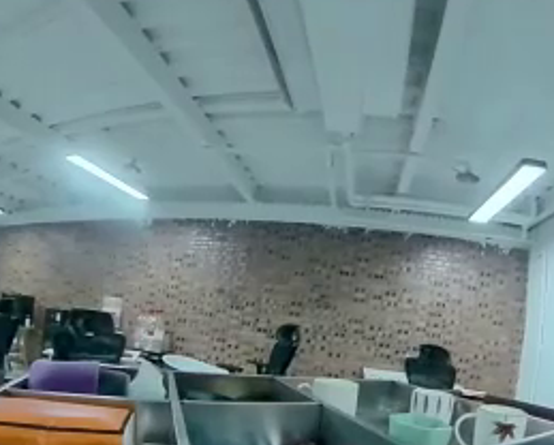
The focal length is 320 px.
<question>does the orange box at 45,437 exceed 0.1 meters in distance from the camera</question>
<answer>yes</answer>
<question>does pixel 60,206 exceed 2.3 meters in distance from the camera</question>
<answer>yes</answer>
<question>does pixel 313,80 exceed 5 meters in distance from the camera</question>
<answer>no</answer>
